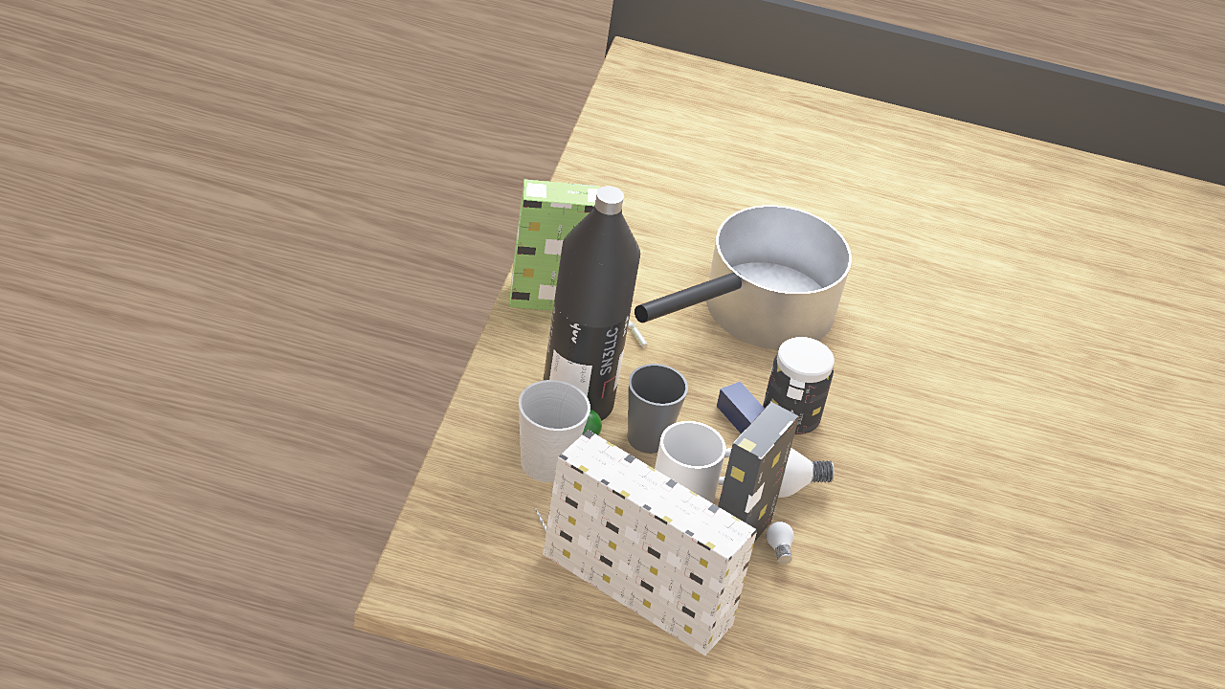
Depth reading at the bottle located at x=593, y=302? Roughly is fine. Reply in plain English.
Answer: Around 8 feet.
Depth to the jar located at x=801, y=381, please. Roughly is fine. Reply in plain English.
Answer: Maybe 8 feet.
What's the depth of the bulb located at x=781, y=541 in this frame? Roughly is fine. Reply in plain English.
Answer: The bulb located at x=781, y=541 sits about 8 feet away.
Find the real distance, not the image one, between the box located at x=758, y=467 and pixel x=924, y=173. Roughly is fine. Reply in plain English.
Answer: That's roughly 3 feet.
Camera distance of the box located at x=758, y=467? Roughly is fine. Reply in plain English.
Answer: Depth: 7 feet.
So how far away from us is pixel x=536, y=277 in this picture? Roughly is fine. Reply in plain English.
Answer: It's 8 feet away.
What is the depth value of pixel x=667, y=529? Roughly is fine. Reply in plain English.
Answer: The depth is 7 feet.
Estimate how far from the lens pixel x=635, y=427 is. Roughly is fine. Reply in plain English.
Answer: Approximately 8 feet.
